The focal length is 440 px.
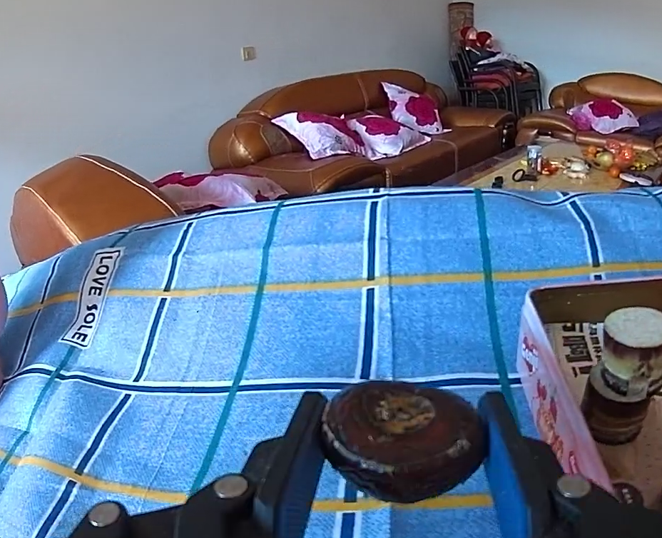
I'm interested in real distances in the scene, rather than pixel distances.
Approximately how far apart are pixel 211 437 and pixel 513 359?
17.9 centimetres

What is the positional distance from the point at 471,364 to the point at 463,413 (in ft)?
0.475

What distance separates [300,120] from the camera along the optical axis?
225.1 cm

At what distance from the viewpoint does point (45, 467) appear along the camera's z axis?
7.85 inches

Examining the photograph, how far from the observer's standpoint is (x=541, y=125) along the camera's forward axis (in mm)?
2877

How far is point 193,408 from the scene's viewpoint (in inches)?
9.53

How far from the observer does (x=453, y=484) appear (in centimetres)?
9.0

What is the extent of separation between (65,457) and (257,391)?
0.130 m

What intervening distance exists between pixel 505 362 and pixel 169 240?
27.6 centimetres

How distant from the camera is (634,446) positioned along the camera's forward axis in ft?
0.513

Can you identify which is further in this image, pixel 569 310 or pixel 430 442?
pixel 569 310

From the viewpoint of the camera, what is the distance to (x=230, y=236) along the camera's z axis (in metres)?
0.340

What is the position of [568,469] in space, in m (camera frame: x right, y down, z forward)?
(0.089, 0.077, 0.136)

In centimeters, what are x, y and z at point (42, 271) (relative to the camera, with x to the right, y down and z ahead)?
(-29.8, -0.2, 37.7)

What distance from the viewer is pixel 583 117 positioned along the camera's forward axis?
2.715m

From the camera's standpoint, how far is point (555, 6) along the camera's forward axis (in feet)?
10.274

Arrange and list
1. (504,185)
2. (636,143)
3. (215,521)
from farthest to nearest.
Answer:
(636,143), (504,185), (215,521)

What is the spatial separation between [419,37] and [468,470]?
162.08 inches

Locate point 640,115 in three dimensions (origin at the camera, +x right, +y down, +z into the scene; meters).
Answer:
(2.319, -1.244, 2.599)

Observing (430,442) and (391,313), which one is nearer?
(430,442)

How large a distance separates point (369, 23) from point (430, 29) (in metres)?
0.830

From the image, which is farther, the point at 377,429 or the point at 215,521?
the point at 377,429

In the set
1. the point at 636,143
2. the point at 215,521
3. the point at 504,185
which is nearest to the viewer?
the point at 215,521
